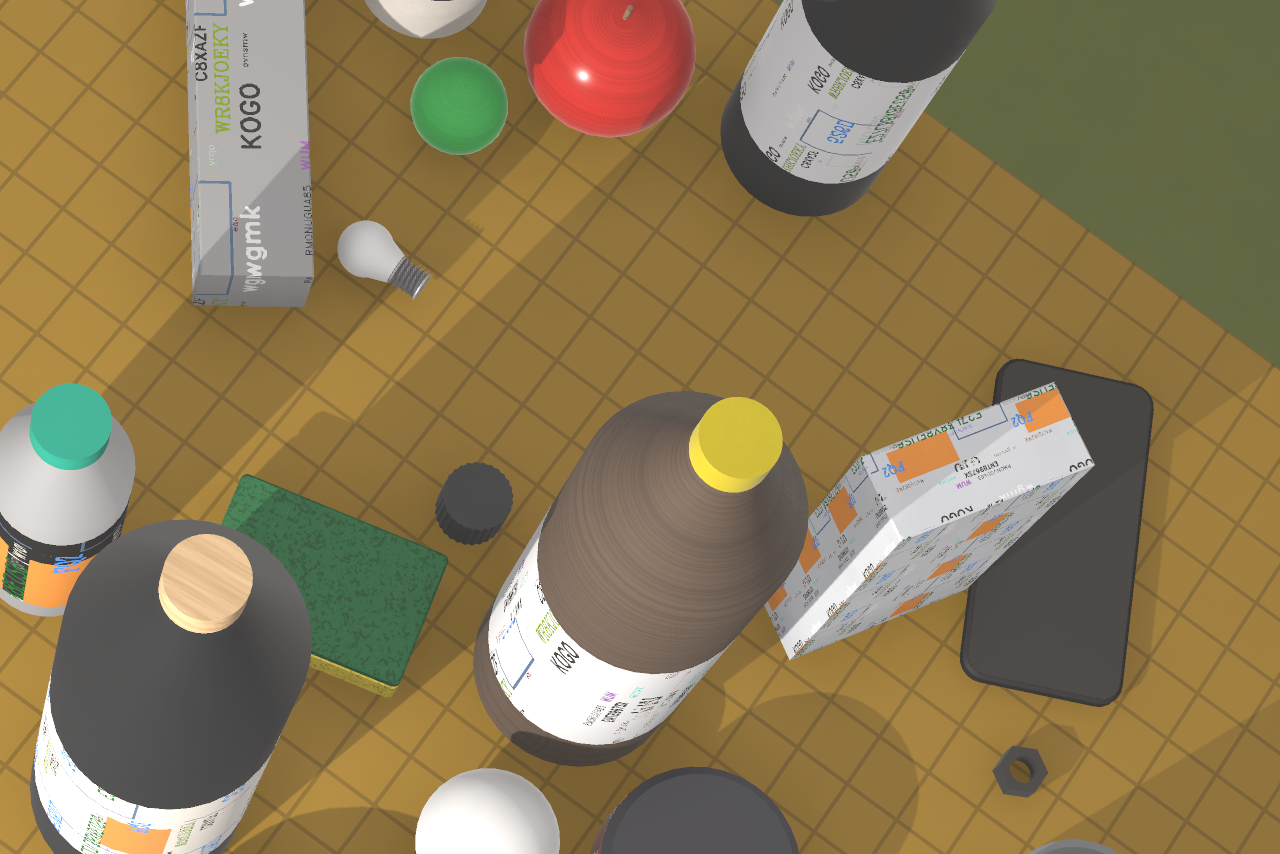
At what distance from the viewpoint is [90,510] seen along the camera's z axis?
140.4 cm

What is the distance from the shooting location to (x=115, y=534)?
1.454 m

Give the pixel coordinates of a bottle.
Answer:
(59,494)

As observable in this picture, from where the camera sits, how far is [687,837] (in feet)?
4.955

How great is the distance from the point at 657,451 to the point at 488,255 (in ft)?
1.072

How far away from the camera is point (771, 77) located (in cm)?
156.7

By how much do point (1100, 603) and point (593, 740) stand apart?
0.251 meters

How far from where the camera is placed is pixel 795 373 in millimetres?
1624

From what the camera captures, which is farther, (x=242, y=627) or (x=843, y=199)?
(x=843, y=199)

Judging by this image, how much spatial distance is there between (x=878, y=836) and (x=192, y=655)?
0.422m

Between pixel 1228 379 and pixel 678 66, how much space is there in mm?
293

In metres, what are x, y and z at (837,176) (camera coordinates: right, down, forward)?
(0.086, -0.110, 1.605)

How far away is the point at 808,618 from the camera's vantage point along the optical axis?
154.0 centimetres

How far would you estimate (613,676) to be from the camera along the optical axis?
1.412 meters

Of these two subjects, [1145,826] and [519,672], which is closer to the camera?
[519,672]

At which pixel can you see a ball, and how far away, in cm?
(459, 105), 158.7 cm

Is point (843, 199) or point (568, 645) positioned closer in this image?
point (568, 645)

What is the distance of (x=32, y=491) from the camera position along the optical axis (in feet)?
4.576

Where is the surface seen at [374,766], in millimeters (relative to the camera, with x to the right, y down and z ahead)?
(-111, 141, 1529)
